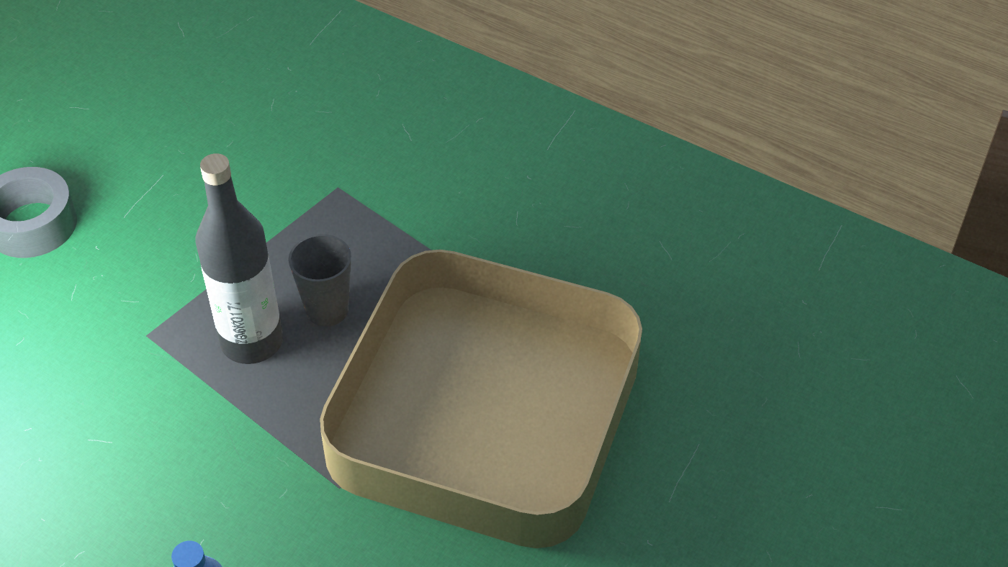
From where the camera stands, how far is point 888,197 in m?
2.83

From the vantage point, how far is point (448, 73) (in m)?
2.09

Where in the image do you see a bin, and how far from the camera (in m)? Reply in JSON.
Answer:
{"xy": [483, 397], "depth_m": 1.724}

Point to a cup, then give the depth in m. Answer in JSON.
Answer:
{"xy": [320, 265], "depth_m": 1.788}

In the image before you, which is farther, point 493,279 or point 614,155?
point 614,155

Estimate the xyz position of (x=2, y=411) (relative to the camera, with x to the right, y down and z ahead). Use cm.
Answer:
(-58.2, 14.9, 171.3)

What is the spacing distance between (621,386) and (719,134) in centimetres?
138.3

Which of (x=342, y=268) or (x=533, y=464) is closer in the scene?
(x=533, y=464)

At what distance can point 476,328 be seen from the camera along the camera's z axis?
1.79 metres

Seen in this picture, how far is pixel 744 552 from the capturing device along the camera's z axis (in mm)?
1598

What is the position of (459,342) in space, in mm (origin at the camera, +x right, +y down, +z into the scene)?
(-54, 71, 1775)

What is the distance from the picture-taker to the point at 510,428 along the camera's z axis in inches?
66.77

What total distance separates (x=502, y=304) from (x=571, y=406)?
172mm

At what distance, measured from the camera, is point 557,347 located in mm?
1771

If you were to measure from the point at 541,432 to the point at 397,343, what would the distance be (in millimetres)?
214

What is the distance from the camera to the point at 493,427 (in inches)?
66.82

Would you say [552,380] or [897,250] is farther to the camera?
[897,250]

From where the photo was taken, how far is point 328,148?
6.529 feet

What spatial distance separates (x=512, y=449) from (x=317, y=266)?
1.094 feet
